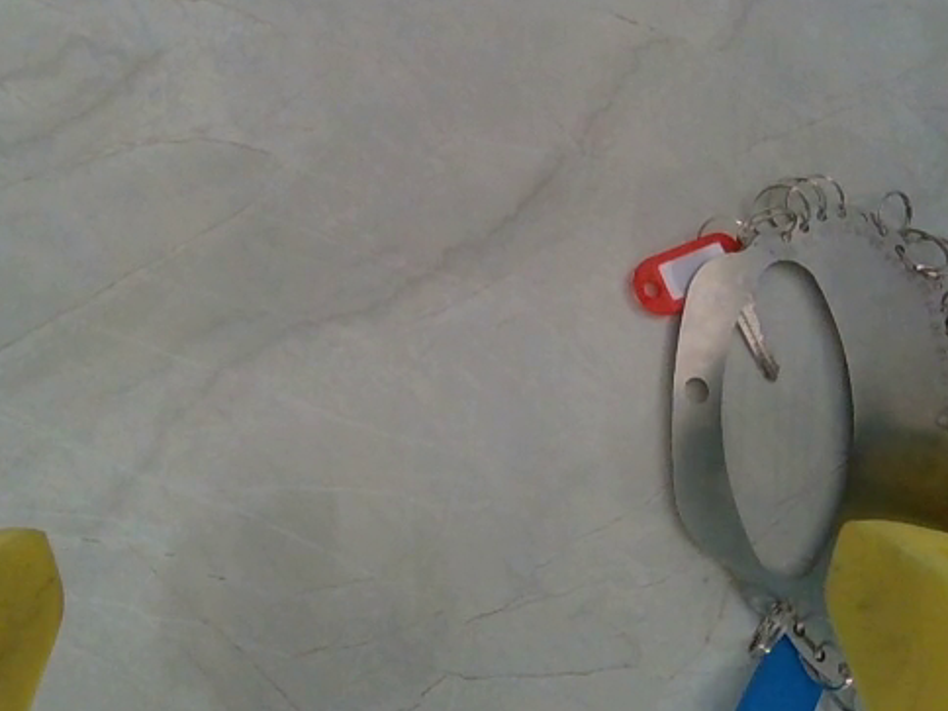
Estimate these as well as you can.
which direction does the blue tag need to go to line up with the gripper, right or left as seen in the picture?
left
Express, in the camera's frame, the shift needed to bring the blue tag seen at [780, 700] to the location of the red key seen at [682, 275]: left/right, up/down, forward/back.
18 mm left, 136 mm up, 45 mm forward
